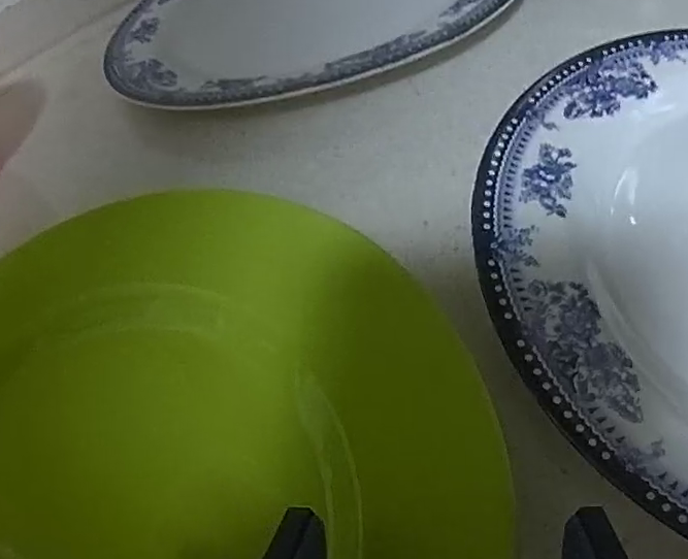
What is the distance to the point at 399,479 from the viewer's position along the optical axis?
126 millimetres

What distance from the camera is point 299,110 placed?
0.242 meters

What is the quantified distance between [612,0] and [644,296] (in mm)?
175

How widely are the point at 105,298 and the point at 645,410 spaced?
155mm

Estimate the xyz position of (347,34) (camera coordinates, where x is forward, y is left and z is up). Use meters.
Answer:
(0.273, 0.001, 0.111)

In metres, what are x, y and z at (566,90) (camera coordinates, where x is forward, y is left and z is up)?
(0.197, -0.072, 0.065)

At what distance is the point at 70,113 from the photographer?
294 millimetres

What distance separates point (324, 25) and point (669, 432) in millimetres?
238

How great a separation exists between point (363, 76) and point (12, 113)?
0.711 ft

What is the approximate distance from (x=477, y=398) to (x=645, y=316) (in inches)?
2.23

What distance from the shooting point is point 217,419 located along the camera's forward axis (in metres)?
0.157

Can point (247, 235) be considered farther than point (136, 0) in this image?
No

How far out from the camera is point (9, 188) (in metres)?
0.267

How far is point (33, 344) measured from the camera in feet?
0.609

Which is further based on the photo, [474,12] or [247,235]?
[474,12]

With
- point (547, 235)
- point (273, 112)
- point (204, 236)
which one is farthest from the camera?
point (273, 112)

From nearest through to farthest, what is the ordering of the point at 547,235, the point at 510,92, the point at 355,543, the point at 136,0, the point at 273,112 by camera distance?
1. the point at 355,543
2. the point at 547,235
3. the point at 510,92
4. the point at 273,112
5. the point at 136,0

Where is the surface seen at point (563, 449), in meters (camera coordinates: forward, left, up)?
(0.135, -0.050, -0.038)

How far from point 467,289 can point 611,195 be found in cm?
5.2

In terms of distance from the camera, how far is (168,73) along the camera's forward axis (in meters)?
0.277

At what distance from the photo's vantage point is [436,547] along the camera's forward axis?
0.372 ft

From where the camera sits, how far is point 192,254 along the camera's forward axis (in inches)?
7.19

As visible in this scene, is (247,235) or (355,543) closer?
(355,543)
